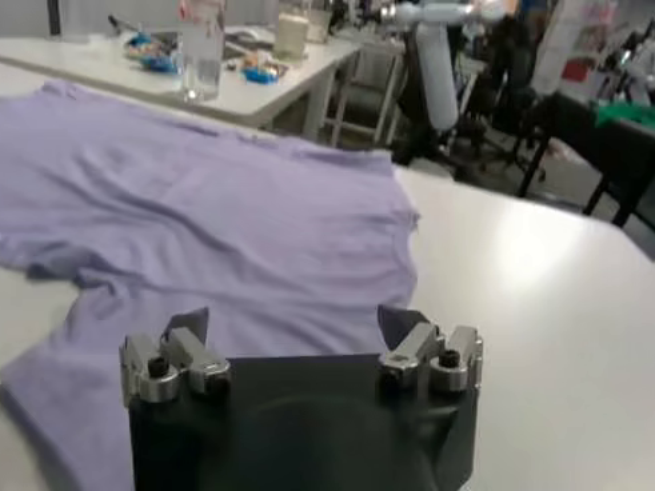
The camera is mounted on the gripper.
Prompt: Has the sleeve cloth at column 168, row 202 got more than 700 millimetres of space between it and the camera? (Y/N)
Response: N

Prompt: Estimate the camera's range to pixel column 515, row 232. Give it in mm. No need to be exact.
Response: Approximately 447 millimetres.

Prompt: Say how far pixel column 44, row 116 is from the sleeve cloth at column 168, row 202. Give it in mm. No need to be exact.
Response: My estimate is 218 millimetres.

Prompt: How far off is pixel column 495, row 203 from whoever took this picture? Give it in mm. No need to be exact.
Response: Approximately 498 millimetres.

Prompt: camera to pixel column 14, row 184 distance pls
Give it in mm. No need to be exact.
Response: Pixel column 14, row 184 sits about 339 millimetres away.

Prompt: How far into the scene is pixel column 44, row 116, counting from the camera? Give it in mm. No need to be exact.
Response: About 455 millimetres.

